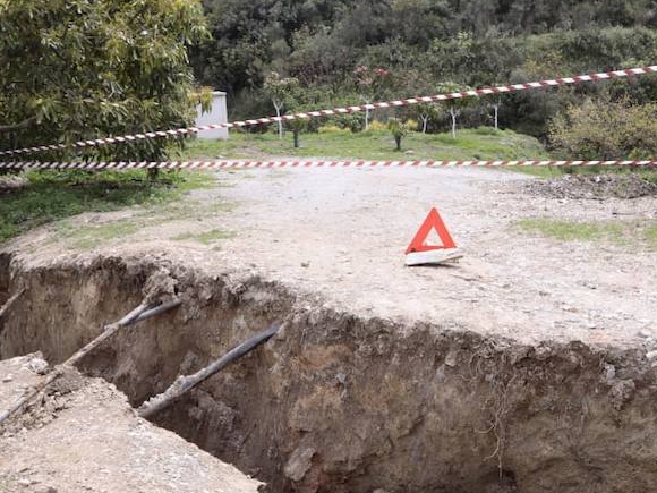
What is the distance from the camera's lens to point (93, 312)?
862cm

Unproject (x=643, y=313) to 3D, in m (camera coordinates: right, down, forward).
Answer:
(2.40, 0.51, 5.22)

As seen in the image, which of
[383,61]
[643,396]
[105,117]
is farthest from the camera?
[383,61]

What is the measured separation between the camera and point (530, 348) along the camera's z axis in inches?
195

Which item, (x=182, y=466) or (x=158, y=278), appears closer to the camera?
(x=182, y=466)

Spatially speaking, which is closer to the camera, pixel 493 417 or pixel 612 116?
pixel 493 417

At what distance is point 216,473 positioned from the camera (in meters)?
5.62

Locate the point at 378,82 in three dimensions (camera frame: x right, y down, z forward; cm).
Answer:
(233, -738, 3196)

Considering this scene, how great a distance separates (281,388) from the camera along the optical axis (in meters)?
6.22

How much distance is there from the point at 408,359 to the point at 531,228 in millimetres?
3877

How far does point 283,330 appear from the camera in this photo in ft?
20.3

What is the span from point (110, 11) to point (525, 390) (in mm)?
10483

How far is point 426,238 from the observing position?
23.2 feet

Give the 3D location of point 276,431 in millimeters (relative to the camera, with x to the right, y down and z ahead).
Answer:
(-452, 1655, 6196)

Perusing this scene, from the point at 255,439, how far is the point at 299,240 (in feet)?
8.91

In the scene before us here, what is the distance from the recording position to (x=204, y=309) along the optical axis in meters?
7.26

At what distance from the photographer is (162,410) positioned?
6619mm

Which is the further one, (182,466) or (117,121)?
(117,121)

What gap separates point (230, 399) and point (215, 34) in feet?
120

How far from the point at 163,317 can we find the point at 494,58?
2731 cm

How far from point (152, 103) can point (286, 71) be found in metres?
24.1

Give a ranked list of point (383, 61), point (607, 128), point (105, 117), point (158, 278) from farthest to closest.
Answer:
point (383, 61) → point (607, 128) → point (105, 117) → point (158, 278)

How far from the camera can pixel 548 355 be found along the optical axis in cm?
491
